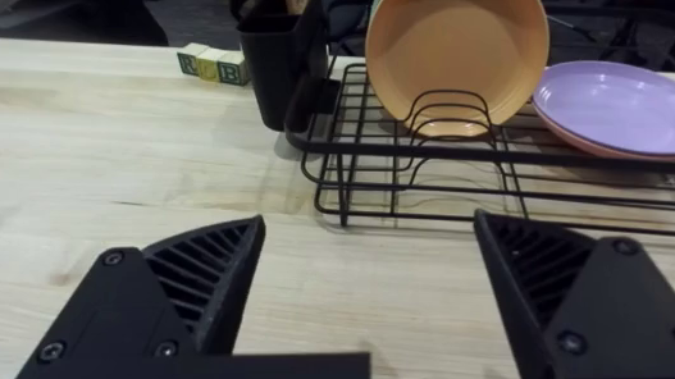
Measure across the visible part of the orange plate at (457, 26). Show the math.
Actual size ≈ 17.5 cm
Edges: (366, 45), (548, 45)
Size in the image = 548 − 366 = 182 px
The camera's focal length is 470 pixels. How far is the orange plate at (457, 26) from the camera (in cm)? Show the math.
Depth = focal length × actual size ÷ size in the image = 470 × 17.5 ÷ 182 = 45.2 cm
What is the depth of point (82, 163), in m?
0.460
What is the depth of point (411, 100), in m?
0.486
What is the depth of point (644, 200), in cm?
42.4
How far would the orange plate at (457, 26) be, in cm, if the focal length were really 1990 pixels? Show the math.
Depth = focal length × actual size ÷ size in the image = 1990 × 17.5 ÷ 182 = 191.3 cm
